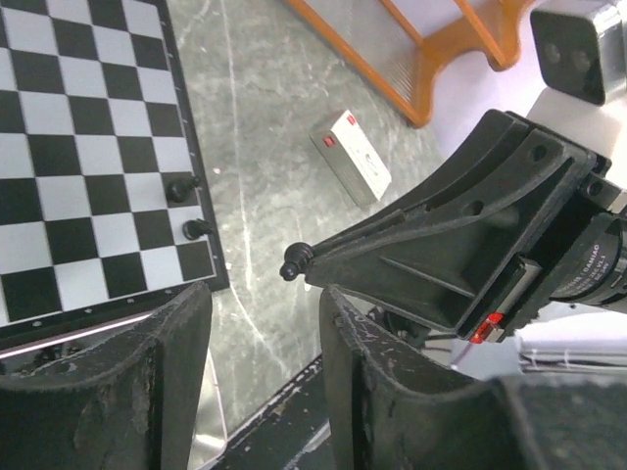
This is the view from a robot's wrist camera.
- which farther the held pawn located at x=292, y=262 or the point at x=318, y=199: the point at x=318, y=199
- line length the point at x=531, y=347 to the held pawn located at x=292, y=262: 72.2 cm
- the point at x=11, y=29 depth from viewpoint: 28.5 cm
